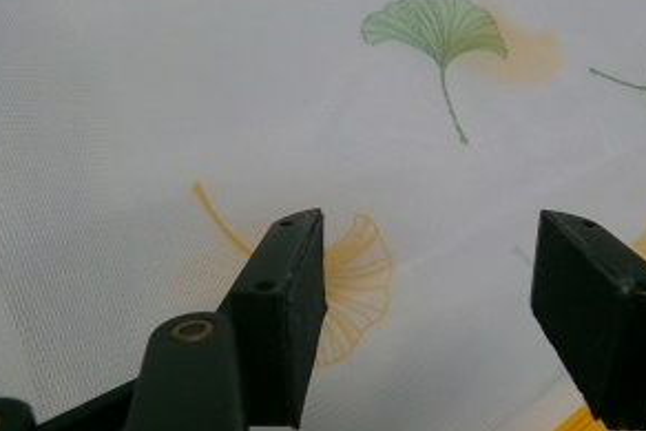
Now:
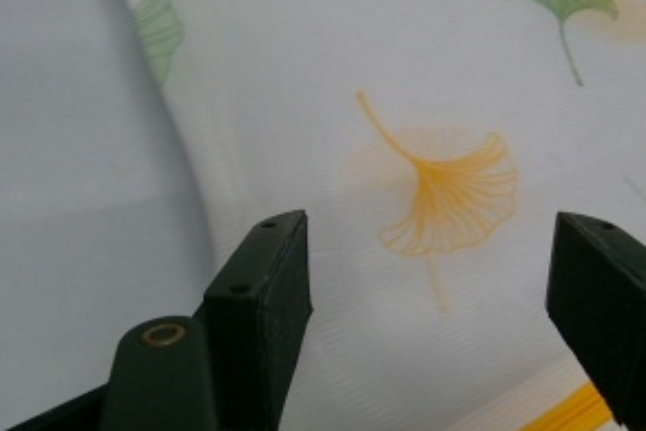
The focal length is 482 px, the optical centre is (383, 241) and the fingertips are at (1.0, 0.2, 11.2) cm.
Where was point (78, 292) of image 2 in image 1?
out of view
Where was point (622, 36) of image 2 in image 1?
[512, 76]
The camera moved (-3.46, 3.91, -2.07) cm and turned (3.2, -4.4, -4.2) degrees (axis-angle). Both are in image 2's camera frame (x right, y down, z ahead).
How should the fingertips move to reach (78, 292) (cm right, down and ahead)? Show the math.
Match in image 1: out of view, so can't triangulate
Estimated depth ≈ 13.0 cm
Right of the camera = (x - centre x) * depth / focal length = (78 - 383) * 13.0 / 482 = -8.2 cm
Down from the camera = (y - centre y) * depth / focal length = (292 - 241) * 13.0 / 482 = 1.4 cm
From the fingertips = (right, down, depth) - fingertips = (-8.2, 1.4, 13.0) - (1.0, 0.2, 11.2) = (-9.2, 1.2, 1.8) cm
Between the fingers? no
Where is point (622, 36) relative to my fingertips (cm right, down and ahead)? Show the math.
Match in image 1: (512, 76)
Lens distortion: small
Corrected for the turn = (512, 76) rotated by (-3.2, 4.4, 4.2) degrees = (561, 113)
Disparity in y = 113 - 36 = 77 px
Pixels from centre = 113 - 241 = -128 px
Depth = (focal length * move down - pixels from centre * move ahead) / disparity = (482 * 3.91 - (-128) * (-2.07)) / 77 = (1884.62 - 264.96) / 77 = 1619.66 / 77 = 21.0 cm
Right of the camera ≈ 10.6 cm
Down from the camera ≈ -9.0 cm
From the fingertips = (right, down, depth) - fingertips = (10.6, -9.0, 21.0) - (1.0, 0.2, 11.2) = (9.6, -9.2, 9.8) cm
Between the fingers? no
